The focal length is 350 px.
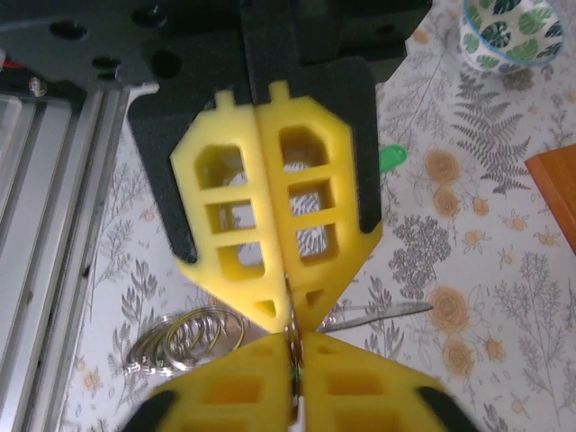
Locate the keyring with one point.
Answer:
(292, 332)

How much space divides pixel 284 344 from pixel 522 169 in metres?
0.410

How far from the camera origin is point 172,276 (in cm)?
28.8

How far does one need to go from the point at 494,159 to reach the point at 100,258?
40.5 centimetres

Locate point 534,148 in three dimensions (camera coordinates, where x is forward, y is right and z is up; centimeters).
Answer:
(40.1, 28.1, 7.7)

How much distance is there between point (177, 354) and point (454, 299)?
0.812ft

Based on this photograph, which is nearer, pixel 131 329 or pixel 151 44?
pixel 151 44

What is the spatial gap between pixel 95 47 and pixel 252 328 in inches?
9.67

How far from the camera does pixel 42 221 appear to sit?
0.939ft

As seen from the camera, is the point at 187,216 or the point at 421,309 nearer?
the point at 187,216

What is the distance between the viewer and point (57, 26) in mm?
70

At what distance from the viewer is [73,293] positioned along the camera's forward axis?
27.7 centimetres

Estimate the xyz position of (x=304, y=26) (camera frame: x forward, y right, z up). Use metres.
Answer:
(0.073, 0.003, 0.039)

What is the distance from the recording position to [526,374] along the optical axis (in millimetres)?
313

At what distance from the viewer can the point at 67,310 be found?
0.891 ft

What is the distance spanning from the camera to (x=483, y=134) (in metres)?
0.394

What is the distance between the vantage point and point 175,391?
64 millimetres

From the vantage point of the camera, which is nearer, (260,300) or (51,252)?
(260,300)
